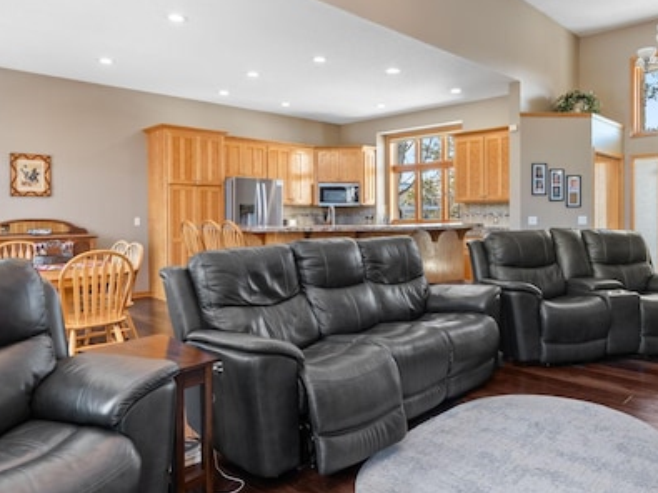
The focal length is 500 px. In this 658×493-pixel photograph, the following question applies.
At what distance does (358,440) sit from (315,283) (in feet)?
3.56

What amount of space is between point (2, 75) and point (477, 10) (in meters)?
5.91

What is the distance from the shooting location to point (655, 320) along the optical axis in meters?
3.81

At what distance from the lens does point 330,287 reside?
3221 millimetres

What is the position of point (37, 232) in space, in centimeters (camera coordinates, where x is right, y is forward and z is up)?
(-366, 673, 20)

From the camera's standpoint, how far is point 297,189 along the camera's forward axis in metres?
9.35

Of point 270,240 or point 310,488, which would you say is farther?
point 270,240

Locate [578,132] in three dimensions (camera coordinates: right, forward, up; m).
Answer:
(3.42, 6.51, 1.56)

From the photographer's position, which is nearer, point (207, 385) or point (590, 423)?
point (207, 385)

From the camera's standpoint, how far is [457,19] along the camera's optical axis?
17.9 feet

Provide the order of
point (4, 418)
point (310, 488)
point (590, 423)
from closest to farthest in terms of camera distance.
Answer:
point (4, 418)
point (310, 488)
point (590, 423)

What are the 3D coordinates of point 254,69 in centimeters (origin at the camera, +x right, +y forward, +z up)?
(-93, 631, 224)

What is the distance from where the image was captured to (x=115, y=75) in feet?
22.2

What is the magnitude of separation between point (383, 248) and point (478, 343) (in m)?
0.92

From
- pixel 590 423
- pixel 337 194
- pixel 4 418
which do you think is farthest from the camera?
pixel 337 194

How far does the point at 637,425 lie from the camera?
8.89 feet

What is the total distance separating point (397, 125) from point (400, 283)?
621 centimetres

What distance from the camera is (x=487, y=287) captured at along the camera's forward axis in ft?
12.0

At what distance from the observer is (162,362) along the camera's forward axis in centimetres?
193

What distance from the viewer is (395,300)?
3.48 metres

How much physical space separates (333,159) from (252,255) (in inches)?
270

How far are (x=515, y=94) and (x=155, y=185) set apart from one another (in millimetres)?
5339

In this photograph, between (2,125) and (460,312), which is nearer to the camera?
(460,312)
